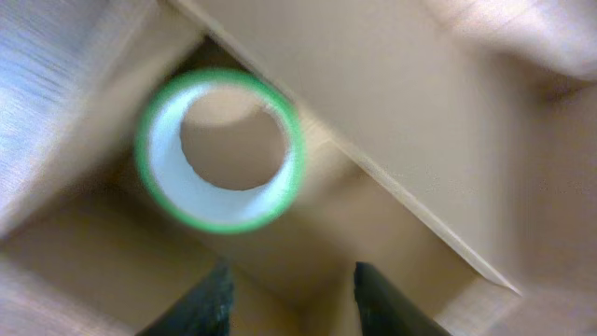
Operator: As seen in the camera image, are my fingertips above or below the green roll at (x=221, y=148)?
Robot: The fingertips appear below the green roll at (x=221, y=148) in the camera image.
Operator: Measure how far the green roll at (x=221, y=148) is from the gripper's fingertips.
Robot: Looks like 13.0 cm.
